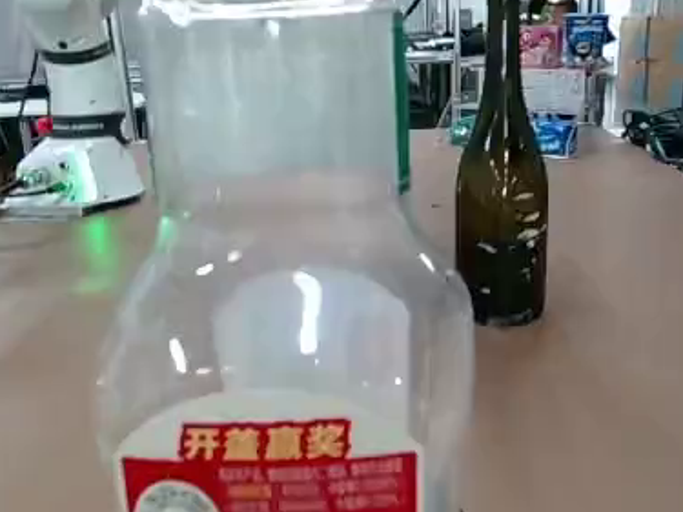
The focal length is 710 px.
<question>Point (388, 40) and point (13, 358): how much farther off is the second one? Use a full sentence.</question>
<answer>Along the depth axis, point (13, 358) lies beyond point (388, 40) by 21.0 in.</answer>
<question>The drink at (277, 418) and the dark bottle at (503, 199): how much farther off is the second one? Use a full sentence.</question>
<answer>Along the depth axis, the dark bottle at (503, 199) lies beyond the drink at (277, 418) by 20.8 in.</answer>
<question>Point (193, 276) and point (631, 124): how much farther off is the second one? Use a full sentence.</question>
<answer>Along the depth axis, point (631, 124) lies beyond point (193, 276) by 55.0 in.</answer>
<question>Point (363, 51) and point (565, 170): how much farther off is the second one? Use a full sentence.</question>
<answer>Along the depth axis, point (565, 170) lies beyond point (363, 51) by 45.2 in.</answer>
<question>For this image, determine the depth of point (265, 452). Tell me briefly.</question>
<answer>The distance from the camera to point (265, 452) is 3.7 in.</answer>
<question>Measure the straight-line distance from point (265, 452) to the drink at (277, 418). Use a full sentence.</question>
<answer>The distance separating point (265, 452) and the drink at (277, 418) is roughly 0.2 in.</answer>
